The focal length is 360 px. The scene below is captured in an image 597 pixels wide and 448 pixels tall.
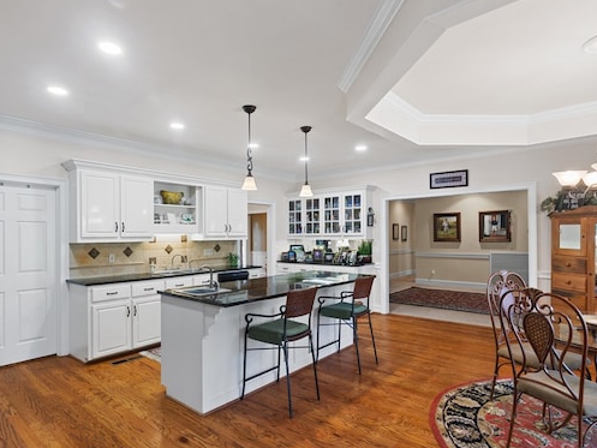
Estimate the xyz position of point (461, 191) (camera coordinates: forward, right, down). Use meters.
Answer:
(5.56, 2.43, -0.48)

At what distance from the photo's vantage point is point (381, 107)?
11.8 ft

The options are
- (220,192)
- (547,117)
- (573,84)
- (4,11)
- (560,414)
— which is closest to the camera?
(4,11)

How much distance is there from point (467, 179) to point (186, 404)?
4803mm

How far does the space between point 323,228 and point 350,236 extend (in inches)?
23.4

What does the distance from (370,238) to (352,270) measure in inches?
26.8

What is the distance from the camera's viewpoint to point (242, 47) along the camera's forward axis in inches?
95.3

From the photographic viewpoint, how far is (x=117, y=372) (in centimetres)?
362

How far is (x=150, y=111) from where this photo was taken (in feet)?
11.8

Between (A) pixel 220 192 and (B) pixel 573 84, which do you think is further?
(A) pixel 220 192

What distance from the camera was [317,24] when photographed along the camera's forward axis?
2.17 metres

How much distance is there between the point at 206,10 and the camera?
200 cm

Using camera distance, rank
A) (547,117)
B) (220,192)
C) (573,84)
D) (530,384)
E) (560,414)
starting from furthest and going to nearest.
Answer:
(220,192), (547,117), (573,84), (560,414), (530,384)

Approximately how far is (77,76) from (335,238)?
4.97 meters

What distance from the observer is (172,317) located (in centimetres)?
310

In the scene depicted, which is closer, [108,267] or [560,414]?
[560,414]

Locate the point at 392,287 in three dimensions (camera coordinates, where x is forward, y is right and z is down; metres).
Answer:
(9.15, 2.31, 1.59)

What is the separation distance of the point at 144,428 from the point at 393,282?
7701 mm

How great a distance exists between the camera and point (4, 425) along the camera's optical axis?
257 cm

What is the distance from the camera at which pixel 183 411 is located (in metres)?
2.86

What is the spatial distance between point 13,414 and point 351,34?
378 centimetres

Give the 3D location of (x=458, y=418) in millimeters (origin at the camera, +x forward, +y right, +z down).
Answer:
(2852, 1222, 1500)
